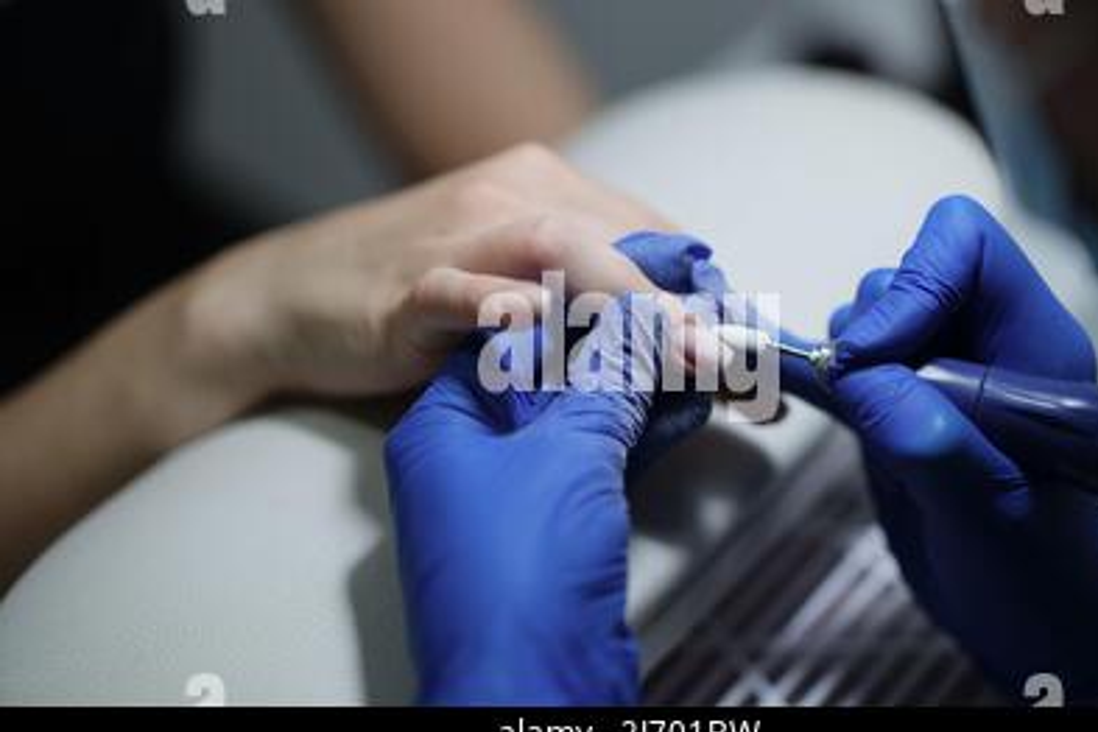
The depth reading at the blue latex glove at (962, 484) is 18.1 in.
